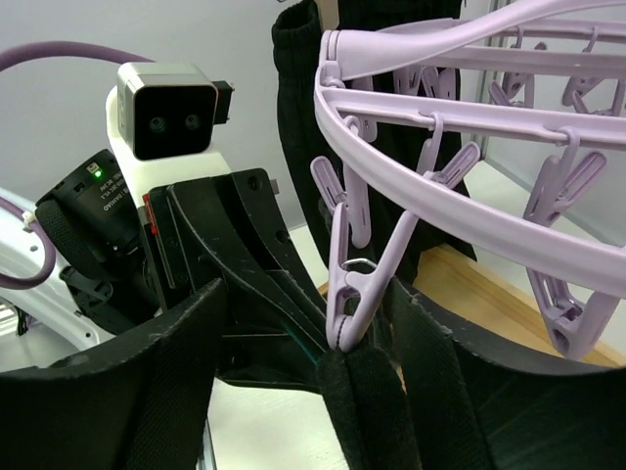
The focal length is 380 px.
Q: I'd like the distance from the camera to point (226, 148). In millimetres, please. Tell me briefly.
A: Point (226, 148) lies at roughly 694 millimetres from the camera.
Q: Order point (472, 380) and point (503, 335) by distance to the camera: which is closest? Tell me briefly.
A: Looking at point (472, 380) and point (503, 335), the camera sits closer to point (472, 380).
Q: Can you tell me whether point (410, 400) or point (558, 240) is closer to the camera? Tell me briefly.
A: The nearer to the camera, of point (410, 400) and point (558, 240), is point (558, 240).
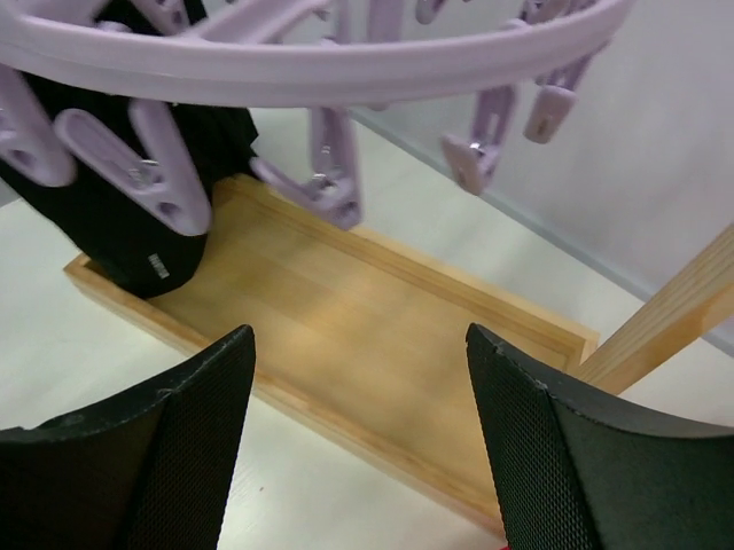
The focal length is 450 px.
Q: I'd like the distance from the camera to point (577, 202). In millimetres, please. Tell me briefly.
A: Point (577, 202) lies at roughly 617 millimetres from the camera.
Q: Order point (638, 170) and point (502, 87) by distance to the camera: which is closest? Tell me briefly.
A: Looking at point (638, 170) and point (502, 87), the camera sits closer to point (502, 87).
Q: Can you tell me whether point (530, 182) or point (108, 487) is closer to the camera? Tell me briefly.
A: The nearer to the camera, of point (530, 182) and point (108, 487), is point (108, 487).
